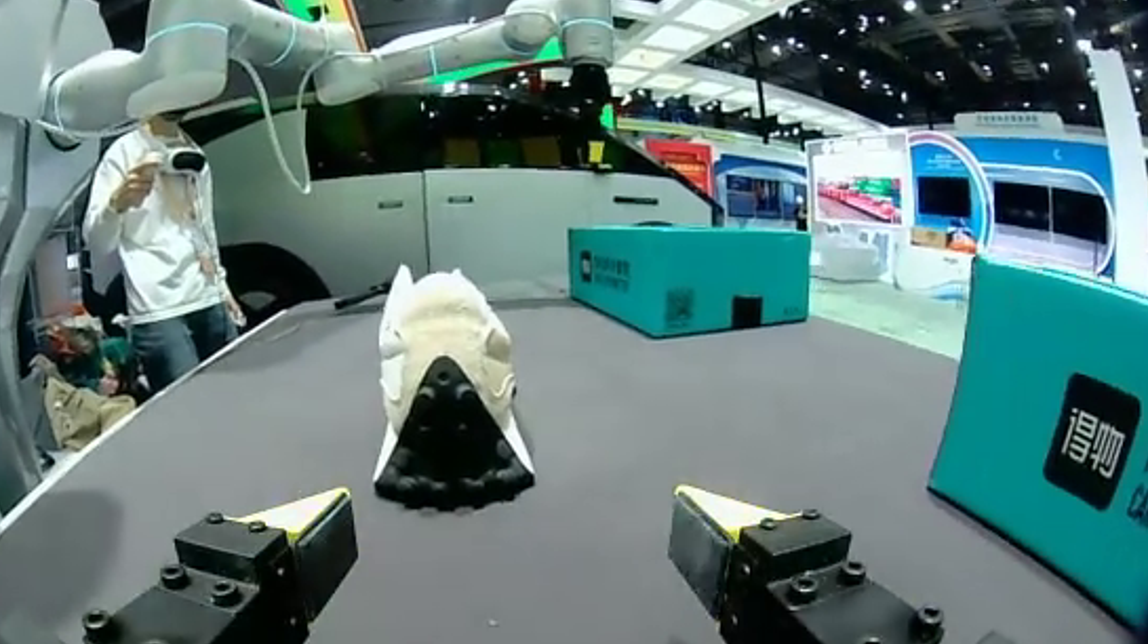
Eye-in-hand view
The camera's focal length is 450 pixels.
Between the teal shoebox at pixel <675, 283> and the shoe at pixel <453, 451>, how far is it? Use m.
Looks like 0.415 meters.
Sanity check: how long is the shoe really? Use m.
It measures roughly 0.128 meters.
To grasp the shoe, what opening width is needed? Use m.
Roughly 0.074 meters.
